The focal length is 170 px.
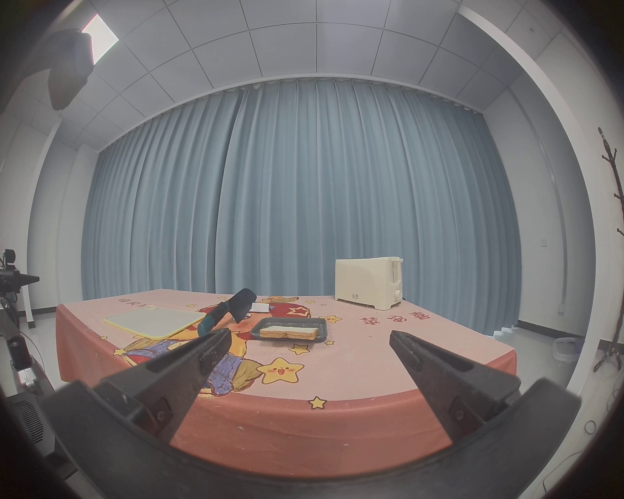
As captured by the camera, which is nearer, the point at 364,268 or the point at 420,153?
the point at 364,268

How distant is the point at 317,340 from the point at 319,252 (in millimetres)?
924

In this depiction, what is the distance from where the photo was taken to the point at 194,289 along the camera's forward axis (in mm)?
1206

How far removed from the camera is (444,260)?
3.879 feet

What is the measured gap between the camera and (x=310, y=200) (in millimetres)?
1248

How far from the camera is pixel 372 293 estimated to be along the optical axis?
1.619ft

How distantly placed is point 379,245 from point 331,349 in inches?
42.49

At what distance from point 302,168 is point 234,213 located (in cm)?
66.1

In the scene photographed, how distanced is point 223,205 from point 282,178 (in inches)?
20.46

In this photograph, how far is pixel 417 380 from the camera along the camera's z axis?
65 mm

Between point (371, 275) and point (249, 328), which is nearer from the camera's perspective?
point (249, 328)

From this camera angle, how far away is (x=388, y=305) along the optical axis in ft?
1.537

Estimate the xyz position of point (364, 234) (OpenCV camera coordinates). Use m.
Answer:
(0.393, -0.116, 1.233)

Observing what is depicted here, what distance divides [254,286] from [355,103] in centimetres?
193.0

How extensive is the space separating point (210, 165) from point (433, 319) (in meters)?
1.795

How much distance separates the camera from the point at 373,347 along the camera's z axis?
0.859 feet

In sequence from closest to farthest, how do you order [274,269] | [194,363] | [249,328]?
[194,363] → [249,328] → [274,269]

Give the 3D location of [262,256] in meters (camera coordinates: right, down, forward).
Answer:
(-0.364, 0.052, 1.230)

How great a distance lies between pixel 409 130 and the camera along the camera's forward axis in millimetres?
1271

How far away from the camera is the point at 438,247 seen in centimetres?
119.1

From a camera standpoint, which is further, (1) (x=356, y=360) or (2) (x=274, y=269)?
(2) (x=274, y=269)

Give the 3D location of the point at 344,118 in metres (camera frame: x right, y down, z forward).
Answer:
(0.299, -1.205, 1.295)

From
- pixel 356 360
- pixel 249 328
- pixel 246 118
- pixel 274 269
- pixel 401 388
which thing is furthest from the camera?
pixel 246 118
